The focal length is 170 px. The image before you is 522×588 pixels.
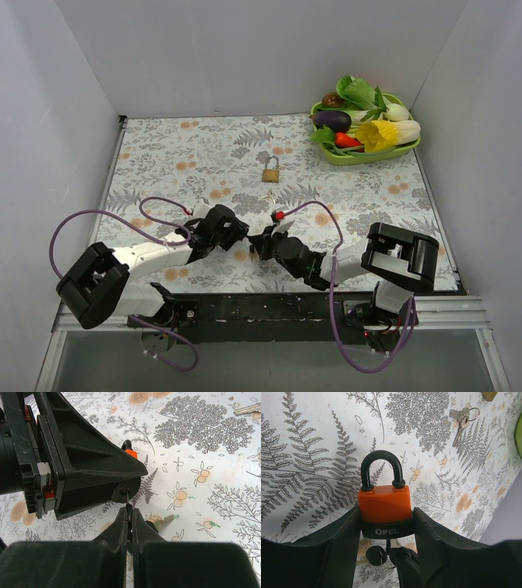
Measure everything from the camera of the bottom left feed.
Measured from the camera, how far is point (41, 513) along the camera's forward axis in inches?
5.52

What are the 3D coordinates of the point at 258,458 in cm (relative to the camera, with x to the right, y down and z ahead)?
(13.4, -3.3, 17.4)

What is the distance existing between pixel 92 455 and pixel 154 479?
104mm

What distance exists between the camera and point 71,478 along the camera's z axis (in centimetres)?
10.6

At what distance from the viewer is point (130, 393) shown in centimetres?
30.5

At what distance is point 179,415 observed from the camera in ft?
0.781

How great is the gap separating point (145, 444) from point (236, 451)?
11.6cm

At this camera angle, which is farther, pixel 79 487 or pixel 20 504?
pixel 20 504

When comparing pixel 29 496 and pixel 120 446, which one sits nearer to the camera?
pixel 29 496

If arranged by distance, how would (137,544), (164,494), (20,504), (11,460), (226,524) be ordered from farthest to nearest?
(20,504) → (164,494) → (226,524) → (11,460) → (137,544)

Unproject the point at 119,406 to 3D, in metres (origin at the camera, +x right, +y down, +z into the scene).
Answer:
(-0.019, -0.150, 0.303)

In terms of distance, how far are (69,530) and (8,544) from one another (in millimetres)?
137

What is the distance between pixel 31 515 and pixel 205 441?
0.297m

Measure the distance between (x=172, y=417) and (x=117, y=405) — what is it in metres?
0.117

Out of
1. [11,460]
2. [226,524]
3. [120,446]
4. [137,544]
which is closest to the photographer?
[137,544]

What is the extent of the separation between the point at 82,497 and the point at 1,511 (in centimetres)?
26.5

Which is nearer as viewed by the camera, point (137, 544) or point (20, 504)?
point (137, 544)

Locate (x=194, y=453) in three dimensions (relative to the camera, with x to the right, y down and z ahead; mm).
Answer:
(79, -44, 207)

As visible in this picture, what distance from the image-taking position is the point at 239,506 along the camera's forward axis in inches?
6.50

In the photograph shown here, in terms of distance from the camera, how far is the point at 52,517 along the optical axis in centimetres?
27.0

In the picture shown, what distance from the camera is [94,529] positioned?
228 mm

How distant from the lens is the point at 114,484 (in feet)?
0.566

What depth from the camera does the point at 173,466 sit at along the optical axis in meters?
0.212
